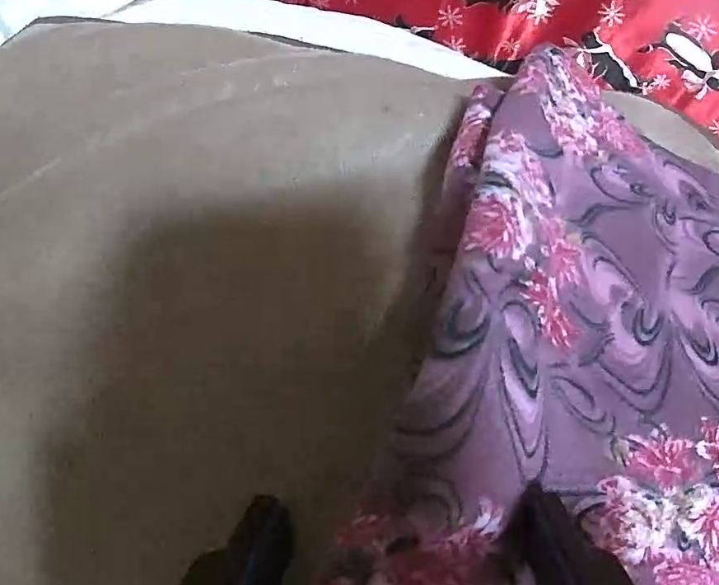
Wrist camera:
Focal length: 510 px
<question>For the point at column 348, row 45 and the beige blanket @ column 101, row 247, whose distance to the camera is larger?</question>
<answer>the point at column 348, row 45</answer>
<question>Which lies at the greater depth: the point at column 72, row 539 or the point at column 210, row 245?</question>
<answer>the point at column 210, row 245</answer>
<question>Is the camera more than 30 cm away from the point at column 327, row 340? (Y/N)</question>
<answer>N</answer>
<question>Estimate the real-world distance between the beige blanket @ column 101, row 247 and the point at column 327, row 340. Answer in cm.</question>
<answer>approximately 7.1 cm</answer>
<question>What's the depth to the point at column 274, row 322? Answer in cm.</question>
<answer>approximately 12.3 cm</answer>
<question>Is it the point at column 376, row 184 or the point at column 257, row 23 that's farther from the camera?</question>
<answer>the point at column 257, row 23</answer>
